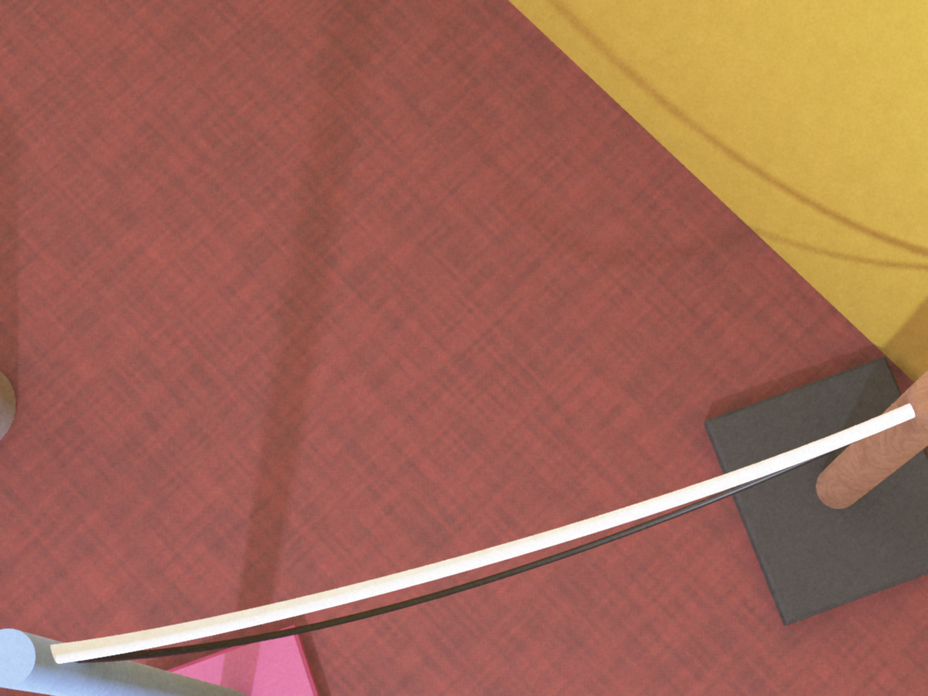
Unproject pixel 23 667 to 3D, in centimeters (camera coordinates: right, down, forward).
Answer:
(-12.9, 9.4, 50.3)

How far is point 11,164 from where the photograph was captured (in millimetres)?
999

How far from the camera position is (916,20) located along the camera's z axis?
2.153ft

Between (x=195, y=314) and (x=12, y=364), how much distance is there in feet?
0.35

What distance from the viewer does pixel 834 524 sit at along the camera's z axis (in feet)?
3.02

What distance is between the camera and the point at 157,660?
3.047 ft

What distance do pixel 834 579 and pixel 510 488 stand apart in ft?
0.59

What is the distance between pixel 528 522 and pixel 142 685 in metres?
0.33

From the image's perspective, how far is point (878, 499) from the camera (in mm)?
923

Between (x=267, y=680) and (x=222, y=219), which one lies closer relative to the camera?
(x=267, y=680)

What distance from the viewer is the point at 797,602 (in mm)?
911

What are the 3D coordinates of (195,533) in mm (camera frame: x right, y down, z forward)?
(-148, 102, 944)

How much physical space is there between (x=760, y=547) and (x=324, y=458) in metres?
0.24

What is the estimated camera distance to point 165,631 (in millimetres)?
571

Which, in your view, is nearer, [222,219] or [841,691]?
[841,691]

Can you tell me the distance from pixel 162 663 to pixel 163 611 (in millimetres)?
28

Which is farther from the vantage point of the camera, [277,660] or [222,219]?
[222,219]

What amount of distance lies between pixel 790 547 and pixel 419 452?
0.683 feet

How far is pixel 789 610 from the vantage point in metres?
0.91

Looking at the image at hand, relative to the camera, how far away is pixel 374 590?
0.64 m

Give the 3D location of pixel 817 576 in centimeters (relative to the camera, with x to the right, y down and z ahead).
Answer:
(18.9, 12.2, 91.4)
